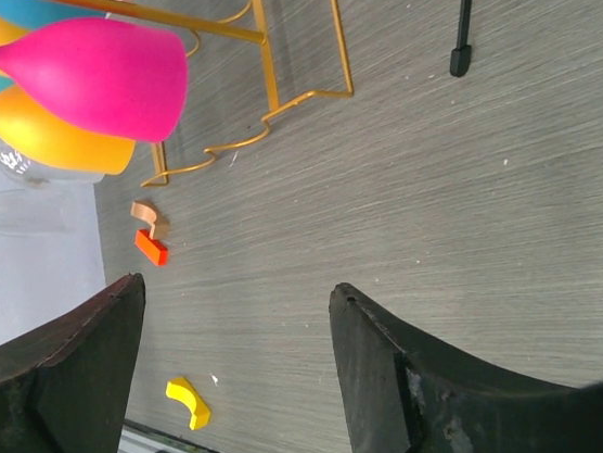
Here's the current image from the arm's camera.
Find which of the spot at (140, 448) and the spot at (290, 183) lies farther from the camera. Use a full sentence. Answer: As for the spot at (140, 448) and the spot at (290, 183), the farther away is the spot at (140, 448).
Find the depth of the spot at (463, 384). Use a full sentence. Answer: The camera is separated from the spot at (463, 384) by 0.068 m.
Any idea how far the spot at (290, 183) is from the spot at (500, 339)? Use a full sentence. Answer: The real-world distance between the spot at (290, 183) and the spot at (500, 339) is approximately 0.247 m.
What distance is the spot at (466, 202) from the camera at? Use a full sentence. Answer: The spot at (466, 202) lies at roughly 0.375 m from the camera.
